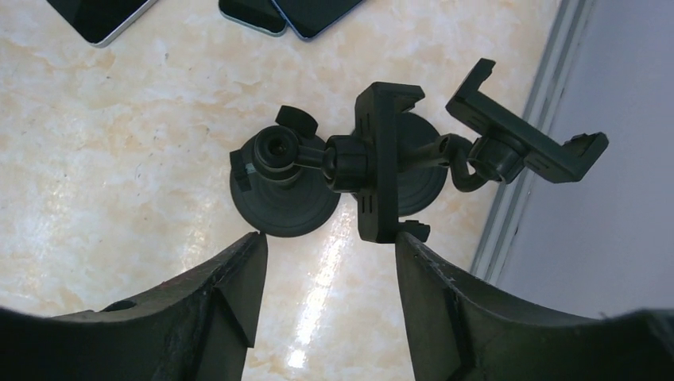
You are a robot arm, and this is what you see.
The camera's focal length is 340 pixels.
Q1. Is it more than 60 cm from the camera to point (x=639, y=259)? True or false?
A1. false

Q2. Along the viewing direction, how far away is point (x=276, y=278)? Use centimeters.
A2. 35.9 cm

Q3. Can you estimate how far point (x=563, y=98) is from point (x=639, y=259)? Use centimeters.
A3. 20.7 cm

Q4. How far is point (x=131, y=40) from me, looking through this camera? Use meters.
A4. 0.338 m

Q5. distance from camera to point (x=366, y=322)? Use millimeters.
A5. 371 mm

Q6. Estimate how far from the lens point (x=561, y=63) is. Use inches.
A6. 15.6 in

